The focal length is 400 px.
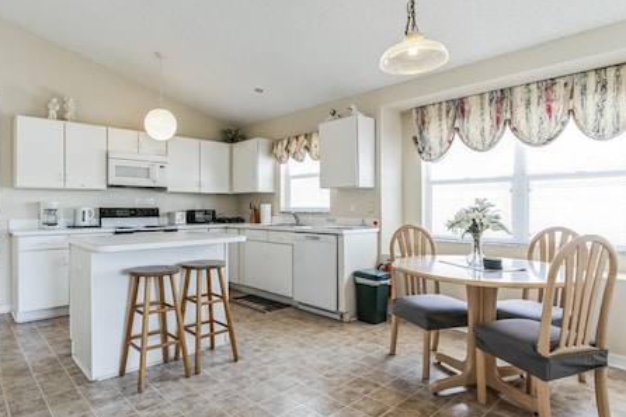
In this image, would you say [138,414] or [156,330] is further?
[156,330]

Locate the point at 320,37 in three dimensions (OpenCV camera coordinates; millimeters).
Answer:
(52, -1526, 3588)

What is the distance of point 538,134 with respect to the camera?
3.56m

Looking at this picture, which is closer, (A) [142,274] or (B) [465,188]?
(A) [142,274]

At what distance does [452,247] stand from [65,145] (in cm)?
426

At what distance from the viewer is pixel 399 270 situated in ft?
8.70

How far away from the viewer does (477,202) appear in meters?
2.81

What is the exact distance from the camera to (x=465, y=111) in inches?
158

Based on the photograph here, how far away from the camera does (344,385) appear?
8.50ft

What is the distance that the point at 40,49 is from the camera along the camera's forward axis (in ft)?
13.9

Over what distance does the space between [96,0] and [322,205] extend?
3258mm

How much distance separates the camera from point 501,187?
12.9 ft

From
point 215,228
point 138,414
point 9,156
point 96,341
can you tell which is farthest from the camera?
point 215,228

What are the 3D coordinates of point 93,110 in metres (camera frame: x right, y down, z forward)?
(-2.70, -1.20, 4.64)

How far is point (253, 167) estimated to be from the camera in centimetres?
542

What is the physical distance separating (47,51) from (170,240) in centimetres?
331

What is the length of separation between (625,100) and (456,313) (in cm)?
205

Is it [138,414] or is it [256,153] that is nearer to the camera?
[138,414]

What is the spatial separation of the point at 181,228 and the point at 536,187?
375cm

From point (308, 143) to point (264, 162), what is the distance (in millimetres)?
744

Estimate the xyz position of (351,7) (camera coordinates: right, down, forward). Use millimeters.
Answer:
(282, -1552, 3135)

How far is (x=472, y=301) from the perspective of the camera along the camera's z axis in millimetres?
2527

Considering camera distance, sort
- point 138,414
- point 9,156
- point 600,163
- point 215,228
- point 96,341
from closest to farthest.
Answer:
point 138,414 → point 96,341 → point 600,163 → point 9,156 → point 215,228
